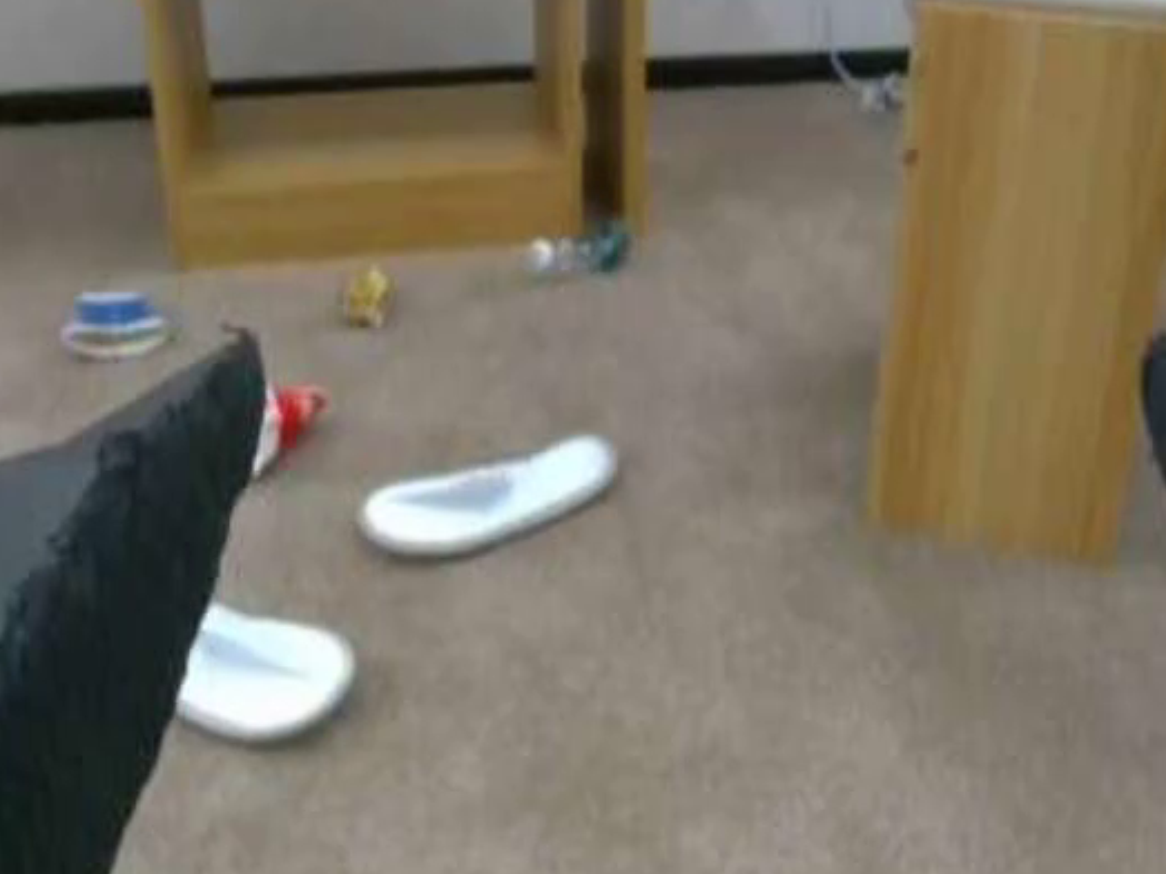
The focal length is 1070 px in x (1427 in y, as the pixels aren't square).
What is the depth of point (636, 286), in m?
1.48
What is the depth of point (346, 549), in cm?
102.2
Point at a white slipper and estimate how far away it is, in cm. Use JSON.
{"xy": [435, 518], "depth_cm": 101.5}
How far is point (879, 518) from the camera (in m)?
1.06
